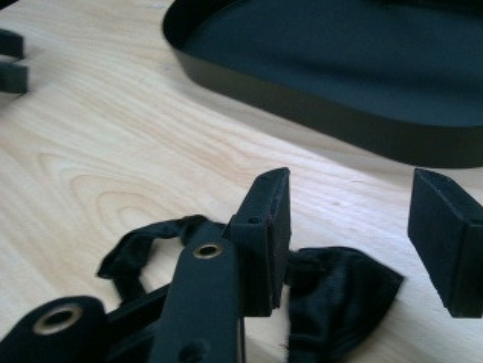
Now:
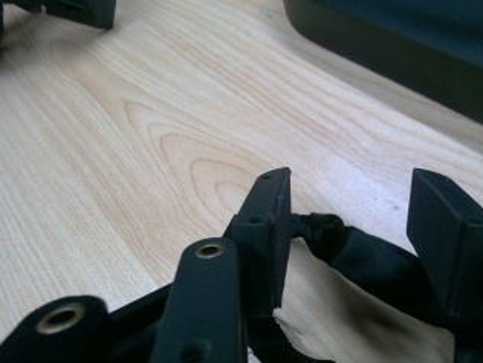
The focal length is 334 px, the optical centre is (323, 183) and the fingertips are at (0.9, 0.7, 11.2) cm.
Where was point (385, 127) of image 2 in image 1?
[254, 146]
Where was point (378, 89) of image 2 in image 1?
[250, 118]
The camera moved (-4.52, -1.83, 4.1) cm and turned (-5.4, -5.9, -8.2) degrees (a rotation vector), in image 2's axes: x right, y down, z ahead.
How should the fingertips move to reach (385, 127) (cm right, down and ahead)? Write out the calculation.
Match in image 1: (254, 146)
Lens distortion: small
Without the rotation = (254, 146) rotated by (5.4, 5.9, 8.2) degrees = (297, 107)
Disparity in x = 297 - 385 = -88 px
Pixels from centre = 297 - 323 = -26 px
Depth = (focal length × move right - pixels from centre × move ahead) / disparity = (334 × (-4.52) - (-26) × 4.1) / (-88) = (-1509.68 - (-106.6)) / (-88) = -1403.08 / (-88) = 15.9 cm
Right of the camera = (x - centre x) × depth / focal length = (385 - 323) × 15.9 / 334 = 3.0 cm
Down from the camera = (y - centre y) × depth / focal length = (127 - 183) × 15.9 / 334 = -2.7 cm
From the fingertips = (right, down, depth) - fingertips = (3.0, -2.7, 15.9) - (0.9, 0.7, 11.2) = (2.1, -3.4, 4.7) cm
Between the fingers? no
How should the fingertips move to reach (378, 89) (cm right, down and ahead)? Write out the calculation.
Match in image 1: (250, 118)
Lens distortion: small
Without the rotation = (250, 118) rotated by (5.4, 5.9, 8.2) degrees = (296, 79)
Disparity in x = 296 - 378 = -82 px
Pixels from centre = 296 - 323 = -27 px
Depth = (focal length × move right - pixels from centre × move ahead) / disparity = (334 × (-4.52) - (-27) × 4.1) / (-82) = (-1509.68 - (-110.7)) / (-82) = -1398.98 / (-82) = 17.1 cm
Right of the camera = (x - centre x) × depth / focal length = (378 - 323) × 17.1 / 334 = 2.8 cm
Down from the camera = (y - centre y) × depth / focal length = (89 - 183) × 17.1 / 334 = -4.8 cm
From the fingertips = (right, down, depth) - fingertips = (2.8, -4.8, 17.1) - (0.9, 0.7, 11.2) = (1.9, -5.5, 5.9) cm
Between the fingers? no
